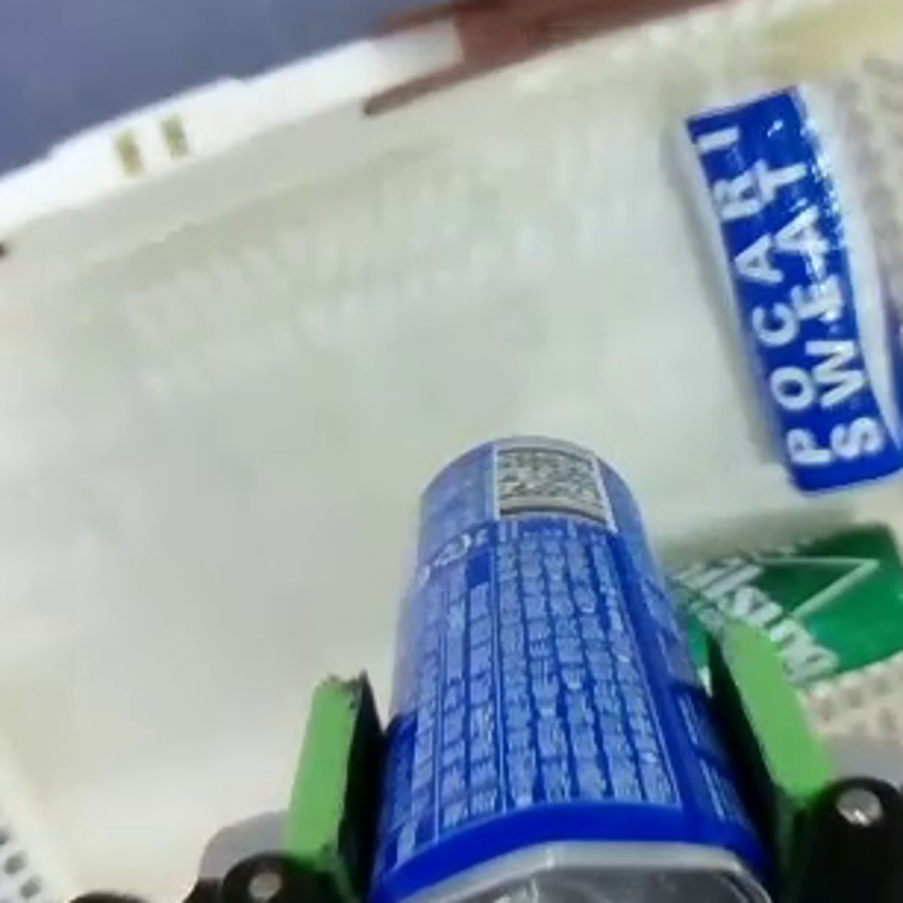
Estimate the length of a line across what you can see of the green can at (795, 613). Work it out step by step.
Real span ~ 4.7 cm
Endpoints: (781, 547), (811, 682)
Span in the image = sqrt((811 - 781)**2 + (682 - 547)**2) = 138 px
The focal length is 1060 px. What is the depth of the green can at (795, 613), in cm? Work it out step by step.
Distance from the camera = focal length * real span / span in the image = 1060 * 4.7 / 138 = 36.1 cm
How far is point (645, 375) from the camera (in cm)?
36.4
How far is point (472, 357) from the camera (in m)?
0.356
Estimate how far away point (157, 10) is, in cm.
91.0
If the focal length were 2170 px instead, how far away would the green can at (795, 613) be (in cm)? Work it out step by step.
Distance from the camera = focal length * real span / span in the image = 2170 * 4.7 / 138 = 73.9 cm
